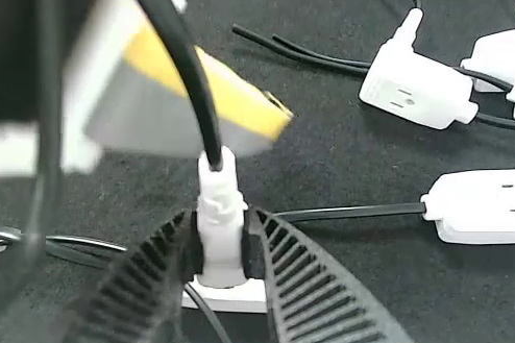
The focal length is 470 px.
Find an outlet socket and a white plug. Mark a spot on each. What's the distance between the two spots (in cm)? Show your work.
Outlet socket: at (497, 204), depth: about 20.4 cm
White plug: at (221, 243), depth: about 12.2 cm
Difference in the image plane: about 11.2 cm
Depth difference = 20.4 - 12.2 = 8.2 cm
Straight-line distance = sqrt(difference in the image plane^2 + depth difference^2) = sqrt(11.2^2 + 8.2^2) = 13.9 cm
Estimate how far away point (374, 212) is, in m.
0.21
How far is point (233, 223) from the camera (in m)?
0.12
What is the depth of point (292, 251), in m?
0.11
